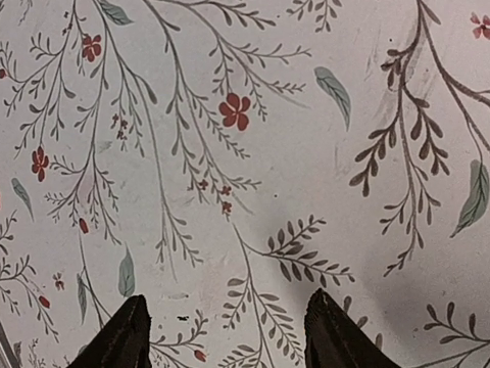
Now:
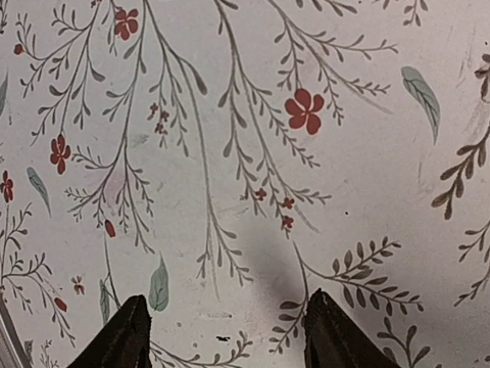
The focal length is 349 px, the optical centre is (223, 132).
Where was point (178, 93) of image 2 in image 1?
[134, 104]
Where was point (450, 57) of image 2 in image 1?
[358, 55]
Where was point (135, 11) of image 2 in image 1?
[98, 37]
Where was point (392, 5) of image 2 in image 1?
[305, 16]
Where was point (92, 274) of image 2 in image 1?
[70, 269]
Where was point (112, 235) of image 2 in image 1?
[86, 232]
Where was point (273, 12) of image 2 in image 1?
[207, 31]
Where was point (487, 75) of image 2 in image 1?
[392, 67]
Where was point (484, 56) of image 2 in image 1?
[389, 51]
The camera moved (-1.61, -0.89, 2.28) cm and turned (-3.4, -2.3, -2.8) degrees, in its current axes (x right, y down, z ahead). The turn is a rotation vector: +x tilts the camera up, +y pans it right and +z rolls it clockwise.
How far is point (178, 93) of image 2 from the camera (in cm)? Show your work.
Same point in image 1: (134, 104)
Lens distortion: small
Corrected for the turn = (134, 104) rotated by (3.4, 2.3, 2.8) degrees = (150, 79)
Shift in x = 150 - 178 = -28 px
Pixels from centre = 150 - 223 = -73 px
Depth = (focal length × move right - pixels from centre × move ahead) / shift = (349 × (-1.61) - (-73) × 2.28) / (-28) = (-561.89 - (-166.44)) / (-28) = -395.45 / (-28) = 14.1 cm
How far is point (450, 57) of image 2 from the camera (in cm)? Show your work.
Same point in image 1: (358, 55)
Lens distortion: too large to triangulate
Depth ≈ 9.1 cm
